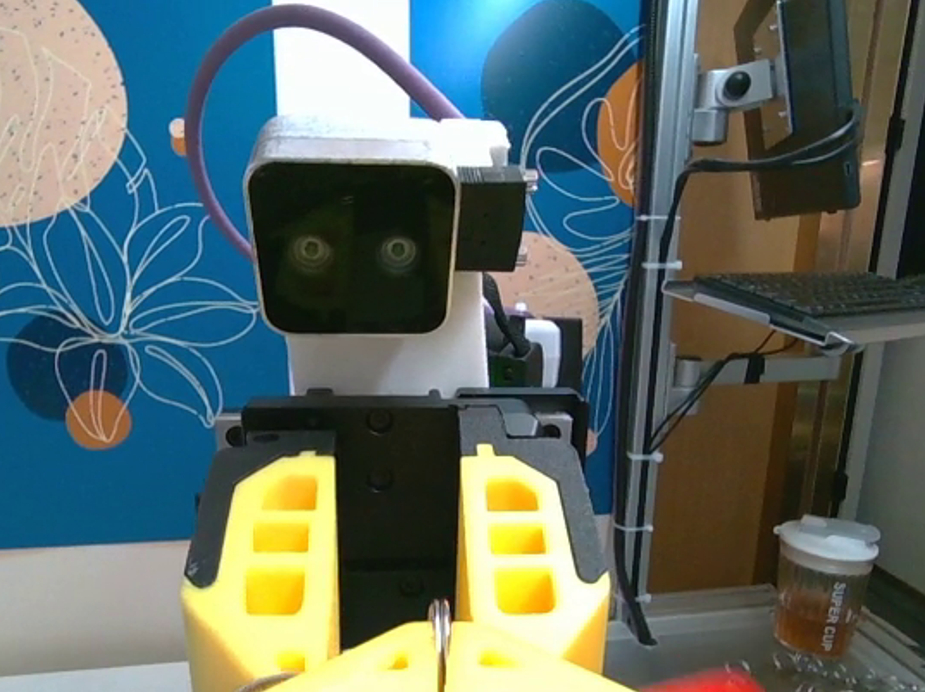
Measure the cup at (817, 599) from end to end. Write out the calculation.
Real size ≈ 14.4 cm
Edges: (809, 652), (830, 518)
Size in the image = √((830 − 809)² + (652 − 518)²) = 136 px
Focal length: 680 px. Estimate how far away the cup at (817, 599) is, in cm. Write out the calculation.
Distance = focal length × real size / size in the image = 680 × 14.4 / 136 = 72.0 cm
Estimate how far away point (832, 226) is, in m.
0.909
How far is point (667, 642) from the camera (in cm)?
74.0
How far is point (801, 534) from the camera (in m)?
0.713
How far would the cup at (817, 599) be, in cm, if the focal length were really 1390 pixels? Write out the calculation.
Distance = focal length × real size / size in the image = 1390 × 14.4 / 136 = 147.2 cm
